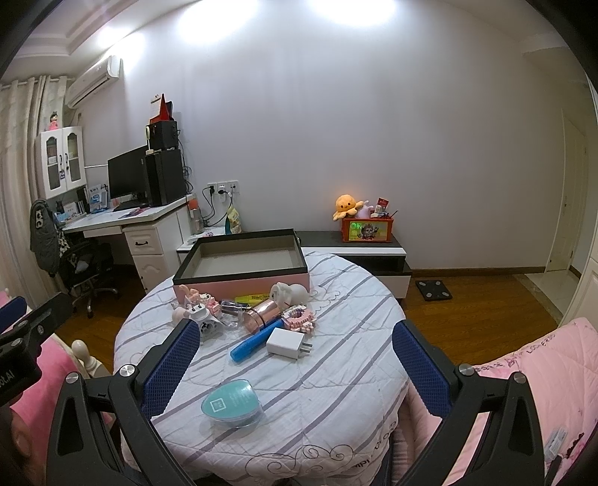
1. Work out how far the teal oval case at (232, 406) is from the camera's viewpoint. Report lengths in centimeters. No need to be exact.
21 centimeters.
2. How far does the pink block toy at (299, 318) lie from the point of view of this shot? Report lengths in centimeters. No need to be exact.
37 centimeters.
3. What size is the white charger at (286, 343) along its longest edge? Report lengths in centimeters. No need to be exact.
7 centimeters.
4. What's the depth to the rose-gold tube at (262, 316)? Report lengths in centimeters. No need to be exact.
36 centimeters.
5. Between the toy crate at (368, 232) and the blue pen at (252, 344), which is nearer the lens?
The blue pen.
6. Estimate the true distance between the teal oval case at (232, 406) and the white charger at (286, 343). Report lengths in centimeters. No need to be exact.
13 centimeters.
